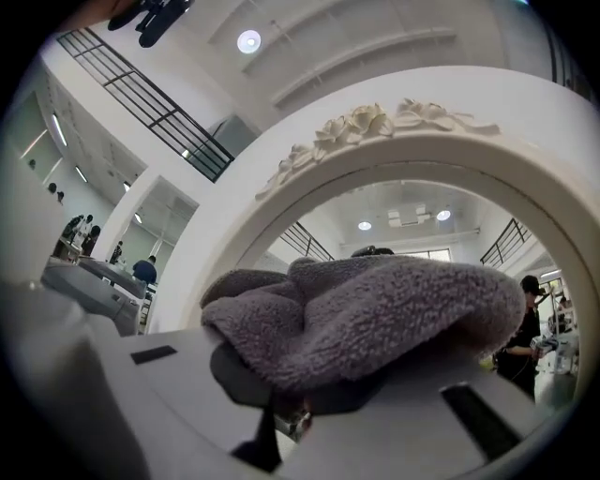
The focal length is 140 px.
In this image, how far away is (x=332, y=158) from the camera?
16.2 centimetres

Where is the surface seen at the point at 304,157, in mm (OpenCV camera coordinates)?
(2, -114, 181)

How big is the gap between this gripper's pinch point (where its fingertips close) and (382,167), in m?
0.18

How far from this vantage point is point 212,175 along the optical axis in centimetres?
220.5

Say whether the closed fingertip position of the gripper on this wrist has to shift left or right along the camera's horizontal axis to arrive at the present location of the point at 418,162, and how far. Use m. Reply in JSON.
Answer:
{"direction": "right", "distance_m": 0.133}

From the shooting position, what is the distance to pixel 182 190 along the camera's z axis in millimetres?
1630

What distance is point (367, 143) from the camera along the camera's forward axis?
135mm

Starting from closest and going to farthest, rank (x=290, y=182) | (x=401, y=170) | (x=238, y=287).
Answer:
(x=238, y=287) < (x=401, y=170) < (x=290, y=182)

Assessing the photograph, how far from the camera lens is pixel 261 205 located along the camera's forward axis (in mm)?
201

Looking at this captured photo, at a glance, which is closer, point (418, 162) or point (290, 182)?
point (418, 162)

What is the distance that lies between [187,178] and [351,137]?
2.49 m

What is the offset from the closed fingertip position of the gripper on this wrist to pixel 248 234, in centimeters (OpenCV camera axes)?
(-7.6, -6.0, 10.5)

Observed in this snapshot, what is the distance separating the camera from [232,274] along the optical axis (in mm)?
106

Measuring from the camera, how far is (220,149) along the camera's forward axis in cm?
234.5

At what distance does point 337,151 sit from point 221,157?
319.3 centimetres

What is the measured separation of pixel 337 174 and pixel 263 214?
118mm

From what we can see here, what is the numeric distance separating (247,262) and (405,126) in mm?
280

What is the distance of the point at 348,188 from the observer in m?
0.19

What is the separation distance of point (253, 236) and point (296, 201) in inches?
3.40

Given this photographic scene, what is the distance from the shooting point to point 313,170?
17.6cm

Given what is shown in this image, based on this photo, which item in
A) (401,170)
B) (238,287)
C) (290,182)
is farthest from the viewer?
(290,182)

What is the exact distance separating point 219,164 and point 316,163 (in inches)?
121.06

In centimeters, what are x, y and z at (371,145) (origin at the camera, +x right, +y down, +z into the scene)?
(7.8, -10.5, 13.4)

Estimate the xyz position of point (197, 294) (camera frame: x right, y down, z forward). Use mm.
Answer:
(-163, 86, 183)

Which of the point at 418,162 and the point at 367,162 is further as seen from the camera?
the point at 367,162

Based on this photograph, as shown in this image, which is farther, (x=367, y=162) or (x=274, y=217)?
(x=274, y=217)
